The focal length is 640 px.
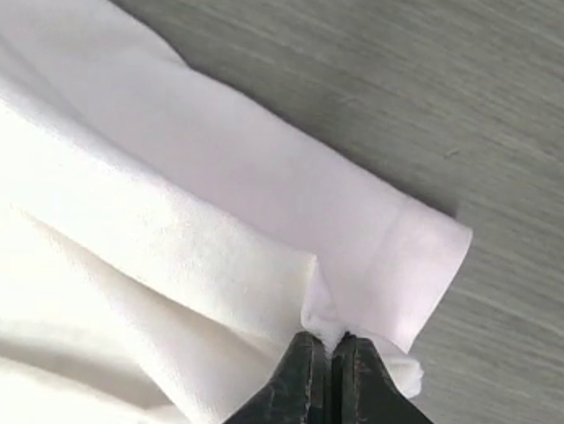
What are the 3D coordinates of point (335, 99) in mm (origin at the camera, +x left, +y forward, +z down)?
(-18, 210, -36)

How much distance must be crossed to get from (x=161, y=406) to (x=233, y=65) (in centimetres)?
11.5

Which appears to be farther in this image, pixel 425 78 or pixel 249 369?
pixel 425 78

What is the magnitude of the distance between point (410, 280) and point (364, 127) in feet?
0.18

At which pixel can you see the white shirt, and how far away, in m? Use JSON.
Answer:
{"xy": [72, 208], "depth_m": 0.193}

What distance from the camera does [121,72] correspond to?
0.681ft

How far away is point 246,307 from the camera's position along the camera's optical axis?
0.583ft

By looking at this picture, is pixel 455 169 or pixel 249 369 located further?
pixel 455 169

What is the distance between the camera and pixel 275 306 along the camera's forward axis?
17.4cm

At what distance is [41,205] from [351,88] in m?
0.10

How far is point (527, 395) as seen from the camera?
0.23 meters

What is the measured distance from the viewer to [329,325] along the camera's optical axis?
15.5 centimetres

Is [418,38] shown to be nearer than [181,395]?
No

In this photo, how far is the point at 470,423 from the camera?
9.19 inches

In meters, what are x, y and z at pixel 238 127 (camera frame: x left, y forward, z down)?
(0.014, 0.210, -0.027)

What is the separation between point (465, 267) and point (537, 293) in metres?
0.03

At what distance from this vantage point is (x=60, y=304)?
0.21 m

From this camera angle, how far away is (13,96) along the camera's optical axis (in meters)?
0.19
